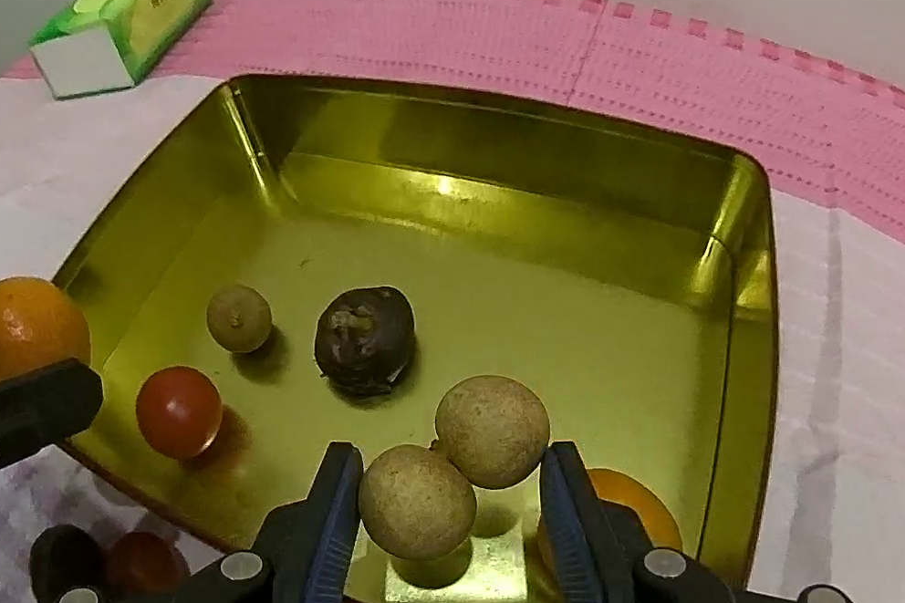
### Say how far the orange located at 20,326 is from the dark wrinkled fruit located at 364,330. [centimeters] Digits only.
10.6

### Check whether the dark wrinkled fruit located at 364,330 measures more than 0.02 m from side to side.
yes

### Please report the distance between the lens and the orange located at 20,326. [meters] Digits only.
0.111

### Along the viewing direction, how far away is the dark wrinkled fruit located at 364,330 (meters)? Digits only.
0.181

